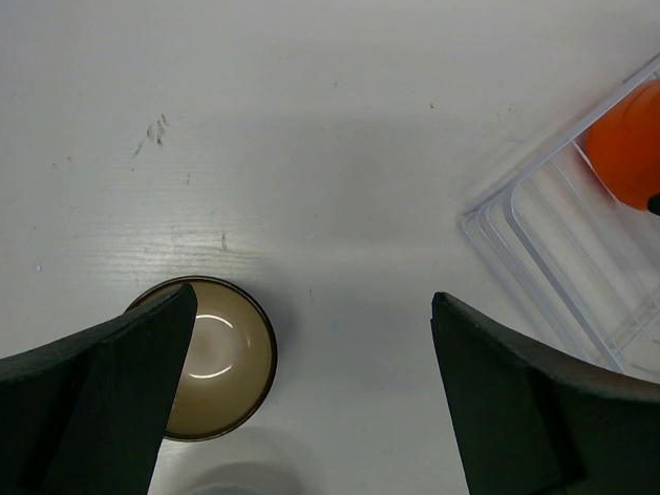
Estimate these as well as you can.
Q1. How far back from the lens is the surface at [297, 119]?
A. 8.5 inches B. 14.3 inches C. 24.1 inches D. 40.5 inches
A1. B

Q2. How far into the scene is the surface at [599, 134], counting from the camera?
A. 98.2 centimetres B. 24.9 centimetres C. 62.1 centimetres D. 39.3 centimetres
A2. D

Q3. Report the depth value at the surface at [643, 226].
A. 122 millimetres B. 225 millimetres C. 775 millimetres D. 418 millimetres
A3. D

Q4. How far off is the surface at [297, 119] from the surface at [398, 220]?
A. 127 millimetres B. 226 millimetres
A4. A

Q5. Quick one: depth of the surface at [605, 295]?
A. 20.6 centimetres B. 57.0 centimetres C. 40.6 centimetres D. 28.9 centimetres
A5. C

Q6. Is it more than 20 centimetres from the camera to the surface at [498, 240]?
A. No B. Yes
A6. B

